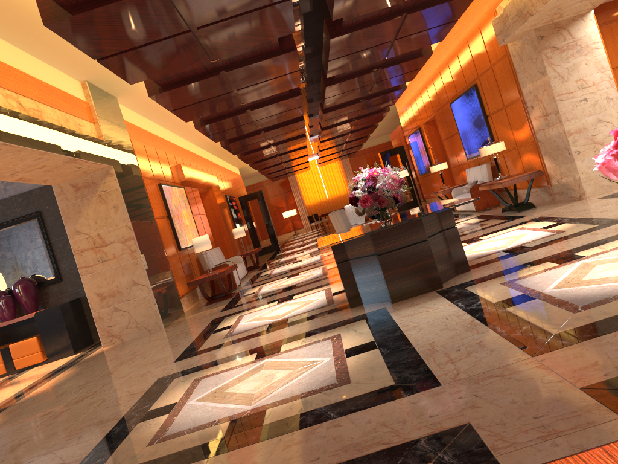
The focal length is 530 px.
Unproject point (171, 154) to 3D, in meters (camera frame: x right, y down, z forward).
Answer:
(-3.38, -1.38, 13.17)

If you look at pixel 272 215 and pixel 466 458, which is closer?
pixel 466 458

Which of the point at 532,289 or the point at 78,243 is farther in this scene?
the point at 78,243

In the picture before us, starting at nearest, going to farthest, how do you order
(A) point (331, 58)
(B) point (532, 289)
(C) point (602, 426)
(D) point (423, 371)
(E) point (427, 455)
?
(C) point (602, 426) → (E) point (427, 455) → (D) point (423, 371) → (B) point (532, 289) → (A) point (331, 58)

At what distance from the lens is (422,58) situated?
10.4 m

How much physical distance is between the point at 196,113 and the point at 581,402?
796 cm

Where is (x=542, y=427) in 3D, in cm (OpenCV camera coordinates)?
(93, 86, 213)

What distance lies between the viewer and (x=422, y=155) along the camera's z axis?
17564 mm

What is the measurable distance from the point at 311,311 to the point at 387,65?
5914 millimetres

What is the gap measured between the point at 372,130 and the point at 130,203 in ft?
41.2

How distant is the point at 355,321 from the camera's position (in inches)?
196

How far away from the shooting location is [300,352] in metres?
4.46

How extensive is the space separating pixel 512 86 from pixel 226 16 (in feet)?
19.4

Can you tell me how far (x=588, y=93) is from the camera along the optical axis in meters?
8.20

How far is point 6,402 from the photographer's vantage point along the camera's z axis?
644 cm

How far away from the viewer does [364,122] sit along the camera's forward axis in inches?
677

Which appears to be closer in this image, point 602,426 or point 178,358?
point 602,426

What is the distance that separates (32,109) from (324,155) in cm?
1775

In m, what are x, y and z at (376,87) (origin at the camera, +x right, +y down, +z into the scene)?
(1.52, -2.74, 11.96)

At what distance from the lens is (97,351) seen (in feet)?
27.7

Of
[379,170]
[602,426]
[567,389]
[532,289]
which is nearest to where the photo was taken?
[602,426]

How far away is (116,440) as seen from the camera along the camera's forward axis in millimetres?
3674

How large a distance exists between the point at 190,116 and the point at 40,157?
3.07 metres
